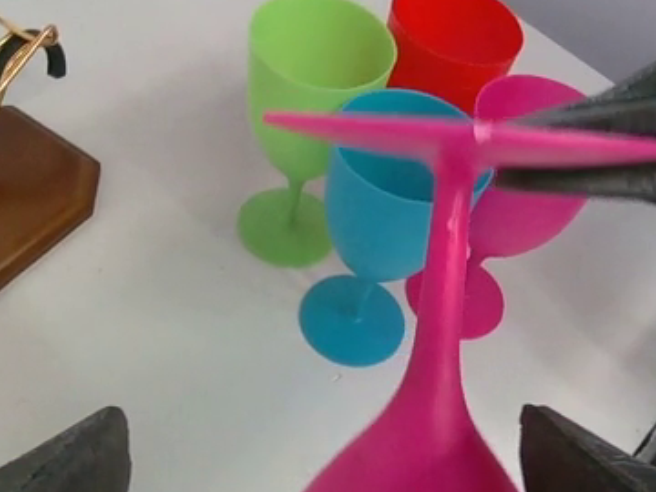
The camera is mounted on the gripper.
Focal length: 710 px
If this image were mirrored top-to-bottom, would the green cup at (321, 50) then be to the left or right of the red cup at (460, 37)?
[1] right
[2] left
2
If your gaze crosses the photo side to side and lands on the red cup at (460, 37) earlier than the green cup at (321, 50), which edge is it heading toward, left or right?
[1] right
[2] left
2
